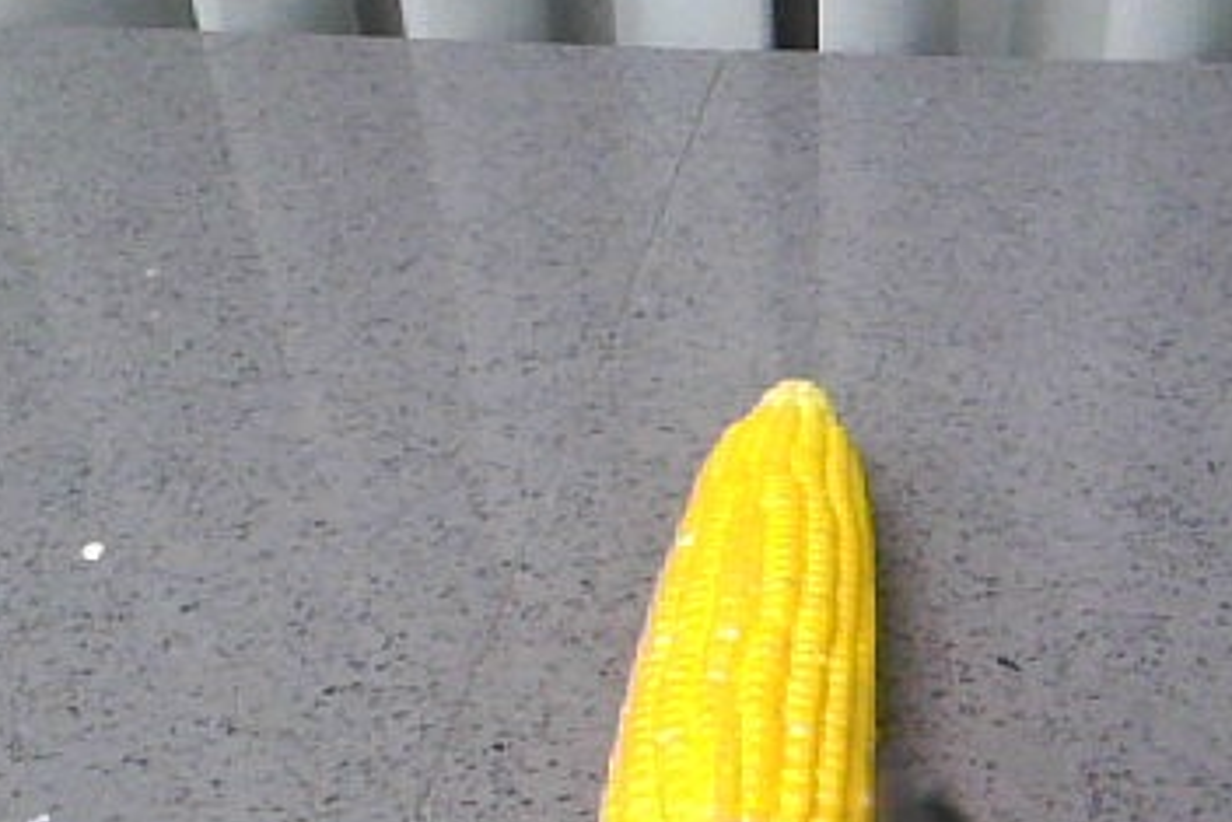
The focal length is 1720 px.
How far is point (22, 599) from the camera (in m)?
0.421
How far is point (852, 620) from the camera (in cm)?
35.7
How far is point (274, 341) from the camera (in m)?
0.518
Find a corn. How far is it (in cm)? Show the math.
Location: (743, 729)
Edges: (639, 651), (874, 691)
Size in pixels = sqrt((874 - 639)**2 + (691 - 651)**2) = 238 px
True size ~ 4.8 cm
Depth = focal length * true size / size in pixels = 1720 * 4.8 / 238 = 34.7 cm
